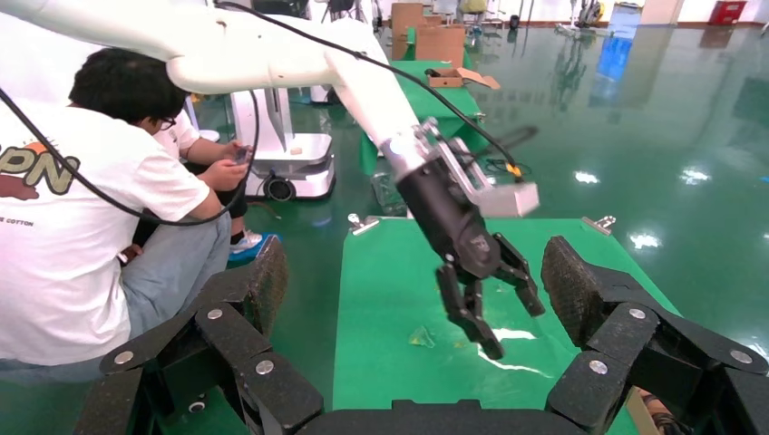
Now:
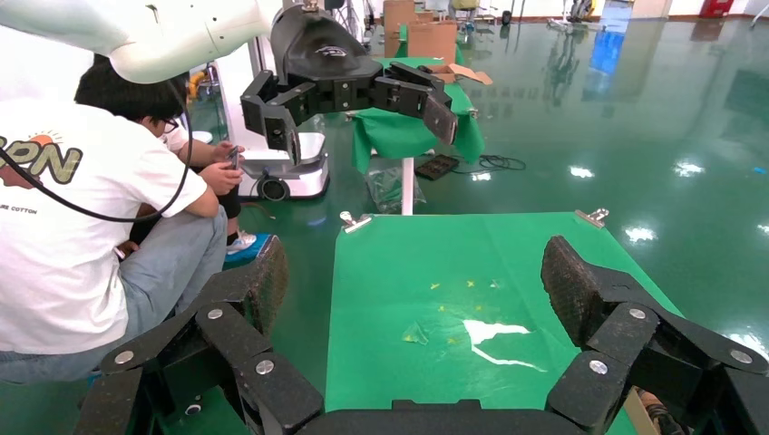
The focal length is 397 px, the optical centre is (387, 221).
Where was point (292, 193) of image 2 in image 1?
[298, 194]
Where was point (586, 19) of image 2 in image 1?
[594, 24]
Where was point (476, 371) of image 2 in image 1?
[482, 375]
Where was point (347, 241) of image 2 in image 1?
[355, 243]
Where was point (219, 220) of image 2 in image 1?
[222, 223]
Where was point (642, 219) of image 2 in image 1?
[648, 227]
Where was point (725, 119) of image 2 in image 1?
[732, 127]
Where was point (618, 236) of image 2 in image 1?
[623, 243]
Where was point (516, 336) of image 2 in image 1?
[522, 342]
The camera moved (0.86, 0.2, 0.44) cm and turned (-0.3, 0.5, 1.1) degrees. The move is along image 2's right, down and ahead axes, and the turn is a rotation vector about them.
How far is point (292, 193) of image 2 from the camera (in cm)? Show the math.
In image 1: (298, 194)
Lens distortion: small
Corrected for the turn = (298, 194) rotated by (0.3, -0.5, -1.1) degrees = (294, 194)
Shift in x = 294 − 292 = 2 px, too small to triangulate
Depth by eye ≈ 229.6 cm
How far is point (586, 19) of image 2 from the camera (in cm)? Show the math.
In image 1: (594, 24)
Lens distortion: small
Corrected for the turn = (594, 24) rotated by (0.3, -0.5, -1.1) degrees = (586, 18)
Shift in y = 18 − 19 = -1 px, too small to triangulate
Depth by eye ≈ 545.0 cm
